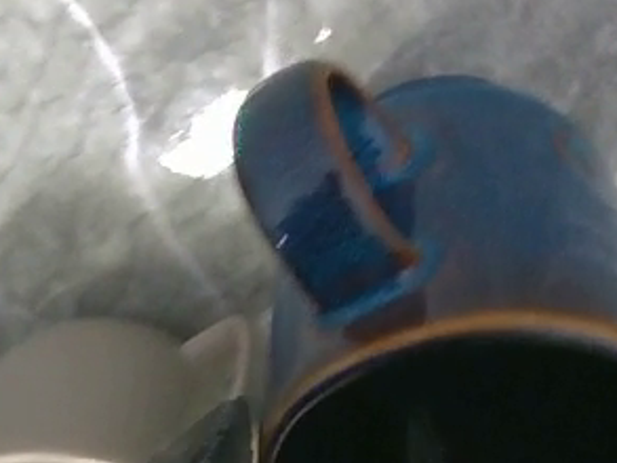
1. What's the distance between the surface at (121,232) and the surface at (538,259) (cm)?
About 10.7 cm apart.
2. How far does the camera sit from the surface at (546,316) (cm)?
Its depth is about 10.4 cm.
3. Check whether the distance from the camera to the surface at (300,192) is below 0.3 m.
yes
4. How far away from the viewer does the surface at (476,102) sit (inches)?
5.8 in.
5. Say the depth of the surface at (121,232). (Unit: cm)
19.0 cm, roughly.
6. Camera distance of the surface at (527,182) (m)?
The camera is 0.128 m from the surface at (527,182).
